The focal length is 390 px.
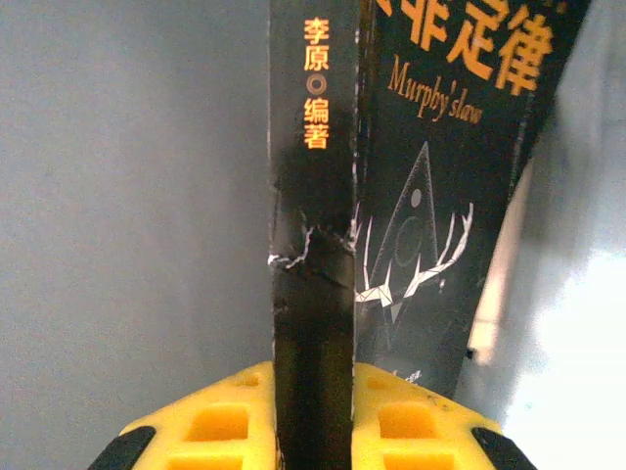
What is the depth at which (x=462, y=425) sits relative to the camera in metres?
0.063

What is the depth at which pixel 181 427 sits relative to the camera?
0.064 m

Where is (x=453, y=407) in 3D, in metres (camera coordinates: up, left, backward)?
(-0.030, -0.025, -0.069)

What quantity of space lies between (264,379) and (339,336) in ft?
0.092

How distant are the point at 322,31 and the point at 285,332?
1.81 inches

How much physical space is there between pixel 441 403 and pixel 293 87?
2.37 inches

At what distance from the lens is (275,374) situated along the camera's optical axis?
0.063 meters

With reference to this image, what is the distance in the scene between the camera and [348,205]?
0.192ft

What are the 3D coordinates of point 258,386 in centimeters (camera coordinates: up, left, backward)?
(-3.0, 1.1, -7.9)

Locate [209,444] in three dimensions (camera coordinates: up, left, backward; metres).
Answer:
(-0.032, 0.016, -0.059)

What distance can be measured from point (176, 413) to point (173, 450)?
0.011 m

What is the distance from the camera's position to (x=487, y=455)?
55 millimetres

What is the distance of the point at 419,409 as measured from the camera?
7.0 cm

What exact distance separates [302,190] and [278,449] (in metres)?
0.043

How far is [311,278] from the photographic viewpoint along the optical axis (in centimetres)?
6.1

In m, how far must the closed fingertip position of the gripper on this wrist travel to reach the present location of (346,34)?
0.075

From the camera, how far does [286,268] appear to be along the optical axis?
0.061 m

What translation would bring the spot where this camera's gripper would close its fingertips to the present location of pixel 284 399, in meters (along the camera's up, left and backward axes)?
(0.009, 0.005, 0.030)

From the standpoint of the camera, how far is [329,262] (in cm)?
6.1
